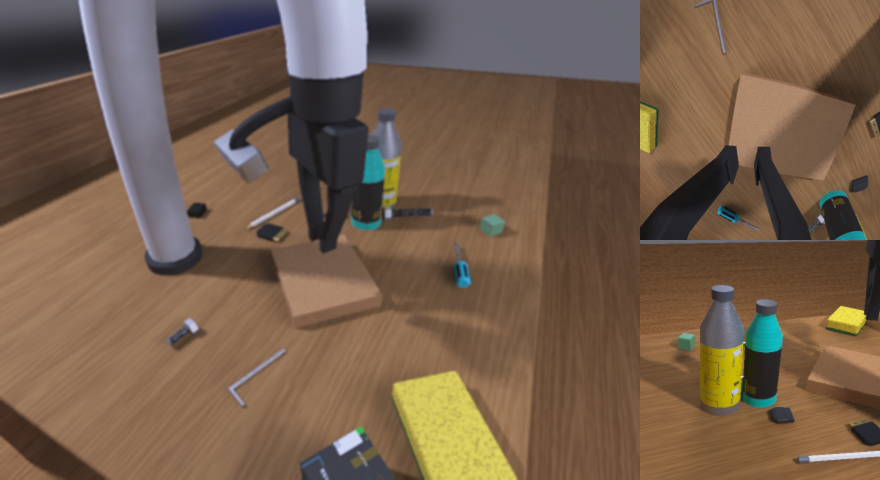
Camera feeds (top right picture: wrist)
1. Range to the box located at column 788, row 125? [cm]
21.7 centimeters
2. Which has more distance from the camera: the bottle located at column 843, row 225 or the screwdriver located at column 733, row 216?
the screwdriver
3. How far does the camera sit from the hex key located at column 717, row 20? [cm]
19.5 centimeters
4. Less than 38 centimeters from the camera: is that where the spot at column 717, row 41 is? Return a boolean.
true
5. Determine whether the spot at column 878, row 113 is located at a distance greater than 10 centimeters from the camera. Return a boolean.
true
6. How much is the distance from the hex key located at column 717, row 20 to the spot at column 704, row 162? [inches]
8.6 inches
